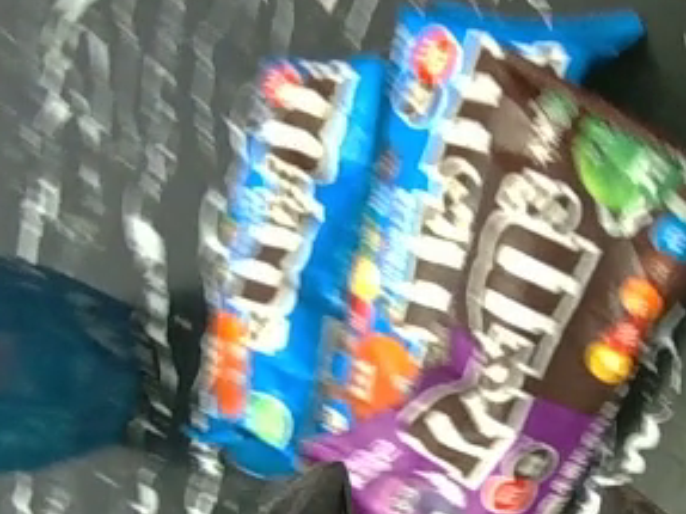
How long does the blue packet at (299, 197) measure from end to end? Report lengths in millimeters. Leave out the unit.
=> 117
